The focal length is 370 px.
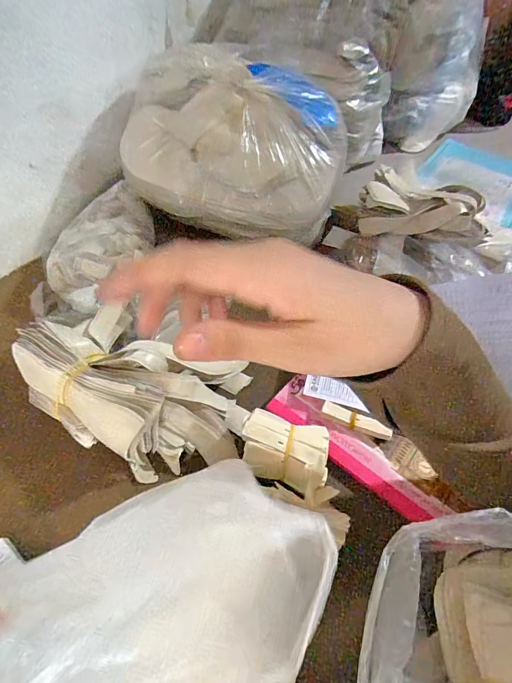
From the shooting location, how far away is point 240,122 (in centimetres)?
45.4

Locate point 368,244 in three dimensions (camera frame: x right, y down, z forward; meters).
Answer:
(0.163, -0.141, 0.549)

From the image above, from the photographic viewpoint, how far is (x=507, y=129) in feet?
3.31

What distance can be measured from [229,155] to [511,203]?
0.56 metres

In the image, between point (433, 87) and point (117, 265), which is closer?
point (117, 265)

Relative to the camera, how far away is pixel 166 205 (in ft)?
1.62

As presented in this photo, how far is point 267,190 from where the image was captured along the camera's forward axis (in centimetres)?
47.0

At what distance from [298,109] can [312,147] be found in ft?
0.15

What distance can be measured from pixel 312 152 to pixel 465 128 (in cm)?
65.8

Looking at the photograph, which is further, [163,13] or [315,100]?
[163,13]

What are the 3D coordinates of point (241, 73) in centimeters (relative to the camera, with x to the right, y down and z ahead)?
(-1.7, -32.2, 45.1)

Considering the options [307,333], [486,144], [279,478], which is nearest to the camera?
[307,333]

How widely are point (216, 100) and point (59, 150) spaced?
239mm

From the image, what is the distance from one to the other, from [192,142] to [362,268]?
0.28 m

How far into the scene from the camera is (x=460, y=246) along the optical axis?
492mm

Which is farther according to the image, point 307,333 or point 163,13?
point 163,13

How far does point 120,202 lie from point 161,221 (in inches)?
2.40

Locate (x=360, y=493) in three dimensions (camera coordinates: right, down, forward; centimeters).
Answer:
(9.9, 14.4, 35.6)

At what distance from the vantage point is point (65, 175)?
55.1cm

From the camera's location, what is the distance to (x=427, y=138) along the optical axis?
81.6 centimetres

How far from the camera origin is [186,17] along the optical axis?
56.1 cm

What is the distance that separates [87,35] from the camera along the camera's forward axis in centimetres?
52.1

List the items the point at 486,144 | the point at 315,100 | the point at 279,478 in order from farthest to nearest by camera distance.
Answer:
the point at 486,144 > the point at 315,100 > the point at 279,478
